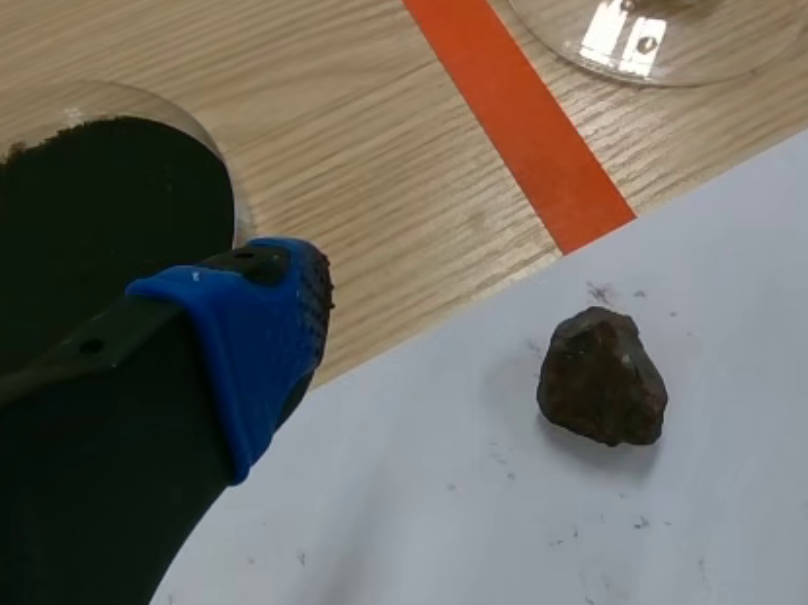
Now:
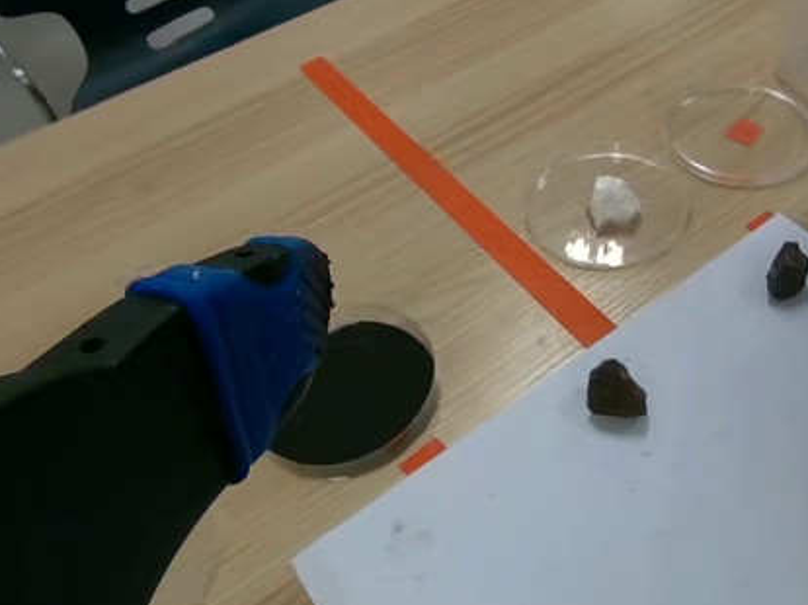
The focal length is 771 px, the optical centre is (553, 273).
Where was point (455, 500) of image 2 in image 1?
[226, 555]
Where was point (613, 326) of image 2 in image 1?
[628, 215]
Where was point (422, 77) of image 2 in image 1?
out of view
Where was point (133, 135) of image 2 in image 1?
out of view
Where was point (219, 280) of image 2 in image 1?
on the gripper
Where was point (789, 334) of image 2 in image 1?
out of view
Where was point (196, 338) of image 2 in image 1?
on the gripper
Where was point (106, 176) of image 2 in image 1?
out of view
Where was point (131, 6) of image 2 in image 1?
out of view
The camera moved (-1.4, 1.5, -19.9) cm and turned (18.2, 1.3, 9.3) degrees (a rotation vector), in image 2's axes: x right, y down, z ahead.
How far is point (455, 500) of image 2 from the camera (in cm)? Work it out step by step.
In image 1: (226, 555)
Lens distortion: small
With the camera's turn undone = (226, 555) rotated by (-18.2, -1.3, -9.3) degrees = (217, 954)
Disparity in y = 954 - 500 = 454 px
Pixels from centre = 954 - 273 = 681 px
Depth = (focal length × move down - pixels from centre × move ahead) / disparity = (771 × 1.5 - 681 × (-19.9)) / 454 = (1156.5 - (-13551.9)) / 454 = 14708.4 / 454 = 32.4 cm
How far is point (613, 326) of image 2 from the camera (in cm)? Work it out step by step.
In image 1: (628, 215)
Lens distortion: small
With the camera's turn undone = (628, 215) rotated by (-18.2, -1.3, -9.3) degrees = (622, 452)
Disparity in y = 452 - 326 = 126 px
Pixels from centre = 452 - 273 = 179 px
Depth = (focal length × move down - pixels from centre × move ahead) / disparity = (771 × 1.5 - 179 × (-19.9)) / 126 = (1156.5 - (-3562.1)) / 126 = 4718.6 / 126 = 37.4 cm
